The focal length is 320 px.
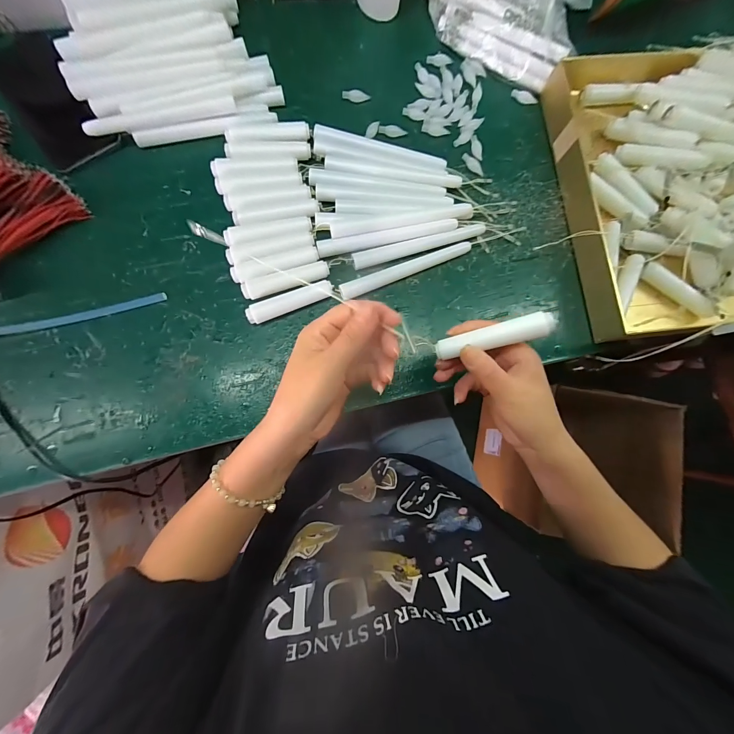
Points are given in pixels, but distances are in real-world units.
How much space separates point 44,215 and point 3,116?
0.408 feet

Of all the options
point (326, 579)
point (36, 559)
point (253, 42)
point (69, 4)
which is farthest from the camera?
point (36, 559)

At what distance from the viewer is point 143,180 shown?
13.52 inches

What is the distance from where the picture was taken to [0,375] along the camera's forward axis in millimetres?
313

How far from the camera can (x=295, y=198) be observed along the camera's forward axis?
33.9 cm

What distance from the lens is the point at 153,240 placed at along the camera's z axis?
33.6 centimetres

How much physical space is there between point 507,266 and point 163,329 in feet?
1.228

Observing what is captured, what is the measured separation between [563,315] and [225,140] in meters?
0.412

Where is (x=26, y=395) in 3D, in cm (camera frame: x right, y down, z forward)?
(-33.2, 2.8, 31.2)

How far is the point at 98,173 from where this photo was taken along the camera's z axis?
0.343m

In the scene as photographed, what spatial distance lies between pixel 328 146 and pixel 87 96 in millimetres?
237

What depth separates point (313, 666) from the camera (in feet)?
0.587

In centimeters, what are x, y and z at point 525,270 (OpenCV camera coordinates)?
(17.7, -10.8, 35.7)

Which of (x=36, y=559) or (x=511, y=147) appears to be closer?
(x=511, y=147)

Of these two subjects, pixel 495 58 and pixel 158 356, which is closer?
pixel 158 356

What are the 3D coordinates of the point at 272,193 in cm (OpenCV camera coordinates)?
(-10.0, -18.4, 33.7)

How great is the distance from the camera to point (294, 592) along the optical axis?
0.228 meters

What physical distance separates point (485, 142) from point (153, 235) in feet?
1.258

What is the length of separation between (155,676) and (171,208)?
391mm

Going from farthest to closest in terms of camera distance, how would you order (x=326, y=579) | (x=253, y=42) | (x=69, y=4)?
(x=253, y=42) → (x=69, y=4) → (x=326, y=579)

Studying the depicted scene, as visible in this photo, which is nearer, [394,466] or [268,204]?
[268,204]

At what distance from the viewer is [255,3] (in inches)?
14.67

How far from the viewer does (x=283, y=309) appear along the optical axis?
1.065 ft
